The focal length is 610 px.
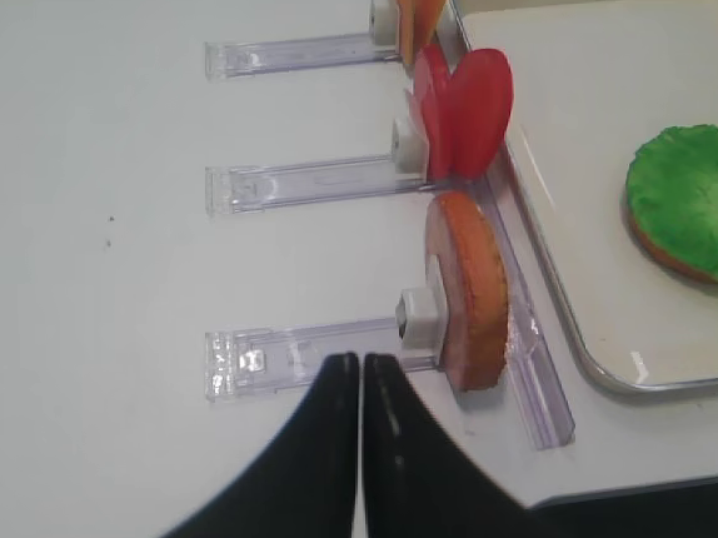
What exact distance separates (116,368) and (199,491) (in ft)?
0.29

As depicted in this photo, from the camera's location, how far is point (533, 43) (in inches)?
18.97

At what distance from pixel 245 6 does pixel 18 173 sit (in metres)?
0.24

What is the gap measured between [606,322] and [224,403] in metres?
0.22

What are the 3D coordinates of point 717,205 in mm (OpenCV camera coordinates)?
(210, -37, 361)

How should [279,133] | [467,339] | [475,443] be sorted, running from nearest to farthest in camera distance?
[467,339]
[475,443]
[279,133]

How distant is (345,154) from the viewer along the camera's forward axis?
0.44 metres

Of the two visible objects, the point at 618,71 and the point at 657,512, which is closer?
the point at 657,512

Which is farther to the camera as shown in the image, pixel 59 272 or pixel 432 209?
pixel 59 272

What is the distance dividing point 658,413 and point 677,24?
1.067ft

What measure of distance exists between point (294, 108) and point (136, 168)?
0.12m

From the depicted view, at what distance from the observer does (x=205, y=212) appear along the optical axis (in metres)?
0.41

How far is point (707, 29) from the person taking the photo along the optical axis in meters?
0.47

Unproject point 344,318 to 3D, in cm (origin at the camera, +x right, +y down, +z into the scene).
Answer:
(-0.8, 2.9, 36.2)

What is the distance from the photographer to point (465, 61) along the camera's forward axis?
351 millimetres

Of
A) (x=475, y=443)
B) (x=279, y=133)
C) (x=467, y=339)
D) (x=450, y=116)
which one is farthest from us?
(x=279, y=133)

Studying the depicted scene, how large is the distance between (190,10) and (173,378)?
0.34m

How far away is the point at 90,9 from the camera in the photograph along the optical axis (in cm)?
53.8

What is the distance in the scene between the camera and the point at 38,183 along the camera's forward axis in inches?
17.07

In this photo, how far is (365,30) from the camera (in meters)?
0.51

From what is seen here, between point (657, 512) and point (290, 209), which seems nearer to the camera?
point (657, 512)

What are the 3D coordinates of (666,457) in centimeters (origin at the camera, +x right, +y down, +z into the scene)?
(15.0, 9.2, 30.8)

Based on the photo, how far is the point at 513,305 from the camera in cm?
35.7
